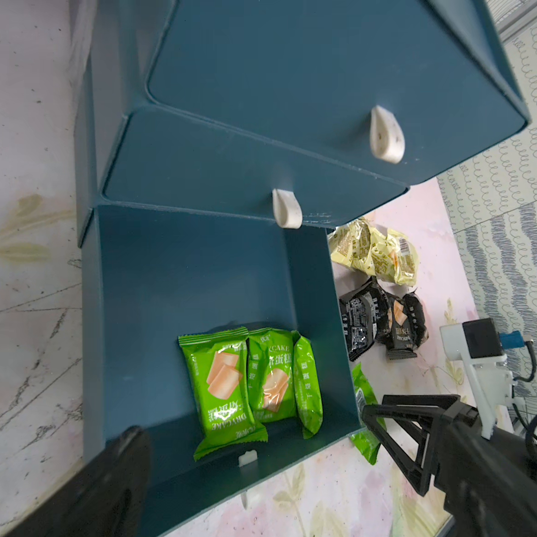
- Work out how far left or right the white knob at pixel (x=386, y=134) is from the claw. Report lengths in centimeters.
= 3.8 right
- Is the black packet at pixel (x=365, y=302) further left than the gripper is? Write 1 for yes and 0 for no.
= 0
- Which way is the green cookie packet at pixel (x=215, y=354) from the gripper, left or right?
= left
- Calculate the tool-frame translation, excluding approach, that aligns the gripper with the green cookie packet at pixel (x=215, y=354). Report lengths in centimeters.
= 6.2 left, 7.4 down
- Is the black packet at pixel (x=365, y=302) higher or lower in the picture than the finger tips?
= higher
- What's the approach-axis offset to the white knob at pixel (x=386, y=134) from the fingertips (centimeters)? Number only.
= 7.8
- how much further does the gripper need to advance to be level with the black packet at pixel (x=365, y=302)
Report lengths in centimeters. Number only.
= 22.6
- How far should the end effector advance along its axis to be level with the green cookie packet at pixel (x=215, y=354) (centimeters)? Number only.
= 12.1
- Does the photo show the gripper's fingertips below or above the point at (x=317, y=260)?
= below
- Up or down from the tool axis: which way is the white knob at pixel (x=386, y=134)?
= up
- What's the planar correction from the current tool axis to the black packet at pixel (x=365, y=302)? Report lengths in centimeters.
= 7.5 right, 9.8 down
